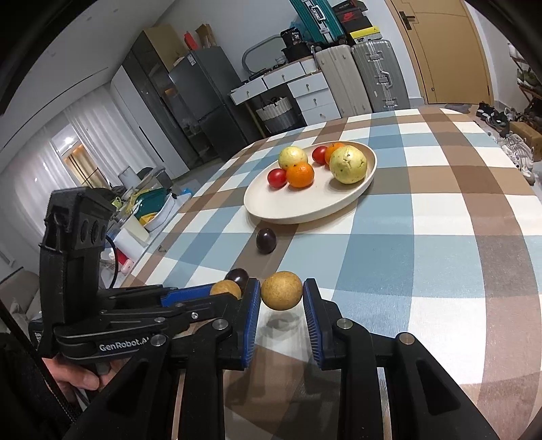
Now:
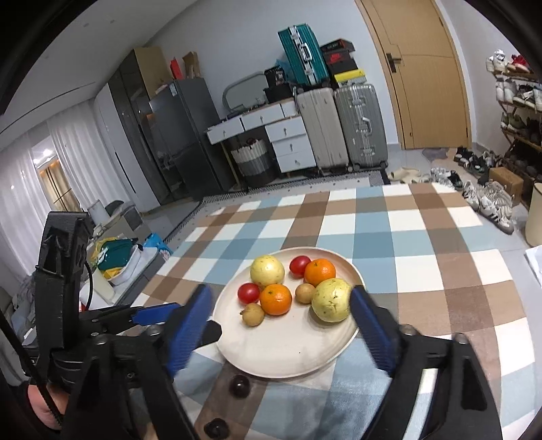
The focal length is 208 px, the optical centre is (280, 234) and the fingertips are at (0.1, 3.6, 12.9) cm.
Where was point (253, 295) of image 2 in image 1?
[281, 176]
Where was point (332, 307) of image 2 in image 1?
[346, 164]
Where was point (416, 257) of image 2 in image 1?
[422, 146]
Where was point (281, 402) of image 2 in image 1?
[306, 247]
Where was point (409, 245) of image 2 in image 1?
[417, 141]
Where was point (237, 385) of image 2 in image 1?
[264, 236]
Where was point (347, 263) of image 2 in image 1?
[360, 145]
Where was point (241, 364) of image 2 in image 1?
[269, 217]
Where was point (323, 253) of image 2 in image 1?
[339, 142]
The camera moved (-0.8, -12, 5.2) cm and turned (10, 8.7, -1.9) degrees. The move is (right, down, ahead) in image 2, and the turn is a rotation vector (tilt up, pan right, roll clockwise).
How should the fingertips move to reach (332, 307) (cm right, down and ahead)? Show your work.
Same point in image 1: (346, 164)
Lens distortion: too large to triangulate
Depth ≈ 20.0 cm
Right of the camera ≈ 5.3 cm
Down from the camera ≈ 7.5 cm
Offset = (right, down, depth) - fingertips = (5.3, 7.5, 20.0) - (0.1, 3.6, 12.9) = (5.2, 3.9, 7.1) cm
Between the fingers? no
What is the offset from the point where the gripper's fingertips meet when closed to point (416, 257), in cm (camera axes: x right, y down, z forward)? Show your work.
Same point in image 1: (422, 146)
Lens distortion: too large to triangulate
Depth ≈ 26.0 cm
Right of the camera ≈ 20.0 cm
Down from the camera ≈ 3.4 cm
Offset = (right, down, depth) - fingertips = (20.0, 3.4, 26.0) - (0.1, 3.6, 12.9) = (19.9, -0.2, 13.1) cm
Between the fingers? no
